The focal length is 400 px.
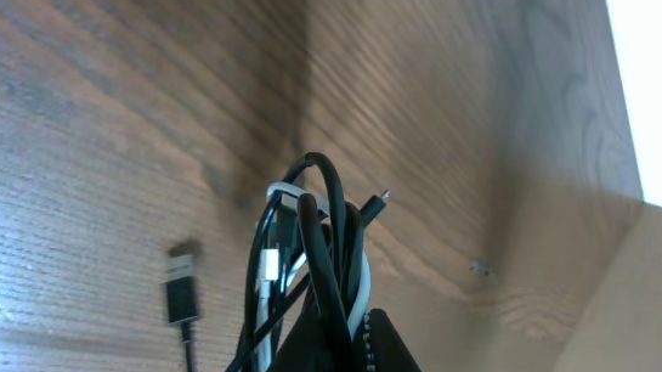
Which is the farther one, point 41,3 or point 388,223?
point 388,223

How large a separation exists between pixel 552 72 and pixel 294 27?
0.970ft

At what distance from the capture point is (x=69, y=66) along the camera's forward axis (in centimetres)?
15.6

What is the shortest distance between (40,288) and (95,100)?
0.087m

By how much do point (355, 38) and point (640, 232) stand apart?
0.838m

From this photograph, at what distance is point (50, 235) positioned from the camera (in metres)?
0.171

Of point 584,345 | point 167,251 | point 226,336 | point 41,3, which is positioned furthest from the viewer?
point 584,345

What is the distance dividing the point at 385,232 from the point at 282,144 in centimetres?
12.3

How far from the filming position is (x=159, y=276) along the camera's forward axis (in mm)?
206

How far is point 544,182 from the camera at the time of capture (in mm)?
457

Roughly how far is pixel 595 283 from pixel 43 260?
89.9 cm

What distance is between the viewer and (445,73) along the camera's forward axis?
0.939ft

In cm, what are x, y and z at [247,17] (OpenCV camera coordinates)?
(-4.0, -8.0, 19.0)

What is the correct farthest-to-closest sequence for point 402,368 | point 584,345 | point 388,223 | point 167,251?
point 584,345 → point 388,223 → point 167,251 → point 402,368

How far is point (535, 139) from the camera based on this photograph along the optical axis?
40.5 cm

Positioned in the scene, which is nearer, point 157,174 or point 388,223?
point 157,174

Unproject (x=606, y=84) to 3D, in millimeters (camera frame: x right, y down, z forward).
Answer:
(341, -125, 473)

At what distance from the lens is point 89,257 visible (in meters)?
0.183

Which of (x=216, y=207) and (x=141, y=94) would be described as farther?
(x=216, y=207)

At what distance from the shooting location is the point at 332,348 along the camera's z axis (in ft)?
0.263

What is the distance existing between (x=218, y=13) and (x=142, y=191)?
0.089m

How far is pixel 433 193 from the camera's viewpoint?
0.327m

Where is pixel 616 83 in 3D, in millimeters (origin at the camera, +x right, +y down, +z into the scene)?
(367, -132, 492)
